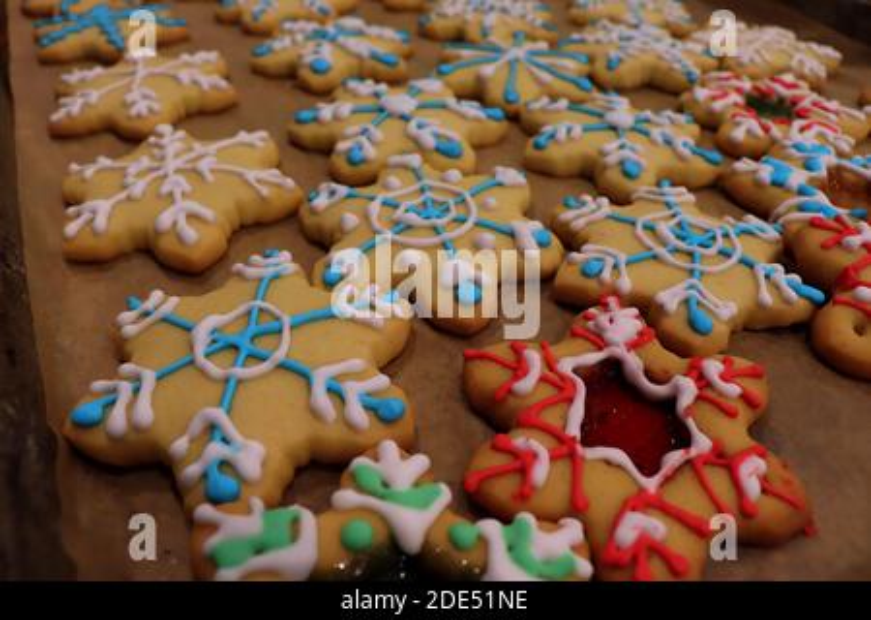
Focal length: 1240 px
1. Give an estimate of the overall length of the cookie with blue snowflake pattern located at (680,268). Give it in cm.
7.4
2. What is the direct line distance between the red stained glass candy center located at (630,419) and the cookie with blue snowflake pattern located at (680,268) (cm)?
5.6
